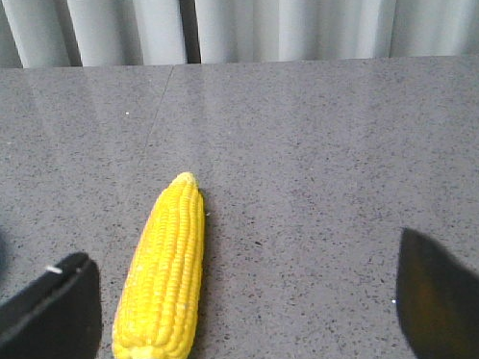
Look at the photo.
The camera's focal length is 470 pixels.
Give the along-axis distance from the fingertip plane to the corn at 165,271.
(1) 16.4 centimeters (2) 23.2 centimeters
(1)
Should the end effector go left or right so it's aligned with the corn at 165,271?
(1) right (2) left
(2)
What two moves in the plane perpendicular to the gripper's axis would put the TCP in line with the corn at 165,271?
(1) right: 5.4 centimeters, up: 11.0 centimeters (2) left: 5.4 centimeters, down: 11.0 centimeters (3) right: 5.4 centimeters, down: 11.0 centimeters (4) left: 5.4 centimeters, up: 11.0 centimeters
(2)
